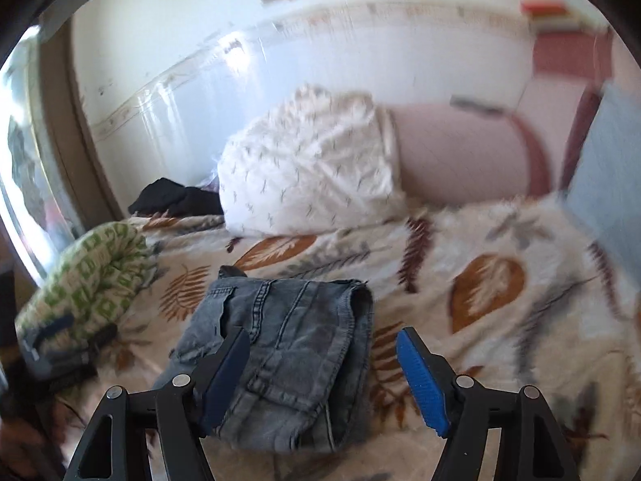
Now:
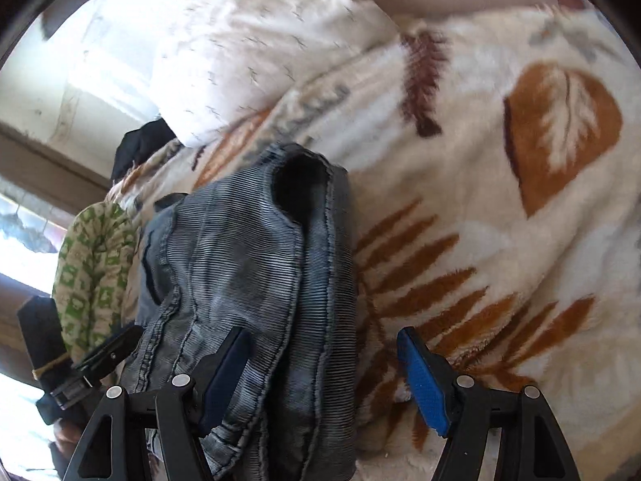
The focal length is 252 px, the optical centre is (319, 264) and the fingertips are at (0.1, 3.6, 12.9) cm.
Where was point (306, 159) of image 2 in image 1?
[364, 289]
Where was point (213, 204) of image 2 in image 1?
[304, 292]
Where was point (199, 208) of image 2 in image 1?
[292, 290]
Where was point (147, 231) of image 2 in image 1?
[226, 284]
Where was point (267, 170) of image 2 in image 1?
[346, 288]
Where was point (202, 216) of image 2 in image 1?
[293, 295]
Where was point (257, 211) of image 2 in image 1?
[333, 306]
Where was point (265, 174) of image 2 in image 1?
[345, 290]
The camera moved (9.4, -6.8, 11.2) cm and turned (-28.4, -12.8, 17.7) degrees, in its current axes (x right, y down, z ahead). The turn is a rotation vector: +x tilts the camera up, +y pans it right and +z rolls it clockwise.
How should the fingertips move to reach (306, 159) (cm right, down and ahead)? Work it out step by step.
Match in image 1: (364, 289)
Lens distortion: small
Without the rotation = (364, 289) rotated by (28.4, 12.8, -17.7) degrees = (418, 128)
Parallax in x = 418 - 306 = 112 px
Pixels from centre = 418 - 319 = 99 px
Depth = (focal length * move right - pixels from centre * move ahead) / parallax = (252 * 9.4 - 99 * 11.2) / 112 = (2368.8 - 1108.8) / 112 = 1260 / 112 = 11.2 cm
Right of the camera ~ -0.6 cm
Down from the camera ~ -5.0 cm
From the fingertips = (right, down, depth) - fingertips = (-0.6, -5.0, 11.2) - (0.1, 3.6, 12.9) = (-0.7, -8.6, -1.7) cm
If I closed now, would that point be between the fingertips? no
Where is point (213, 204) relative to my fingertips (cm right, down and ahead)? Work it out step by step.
Match in image 1: (304, 292)
Lens distortion: small
Without the rotation = (304, 292) rotated by (28.4, 12.8, -17.7) degrees = (351, 157)
Parallax in x = 351 - 213 = 138 px
Pixels from centre = 351 - 319 = 32 px
Depth = (focal length * move right - pixels from centre * move ahead) / parallax = (252 * 9.4 - 32 * 11.2) / 138 = (2368.8 - 358.4) / 138 = 2010.4 / 138 = 14.6 cm
Right of the camera ~ -6.7 cm
Down from the camera ~ -3.8 cm
From the fingertips = (right, down, depth) - fingertips = (-6.7, -3.8, 14.6) - (0.1, 3.6, 12.9) = (-6.8, -7.4, 1.7) cm
If I closed now, would that point be between the fingertips? no
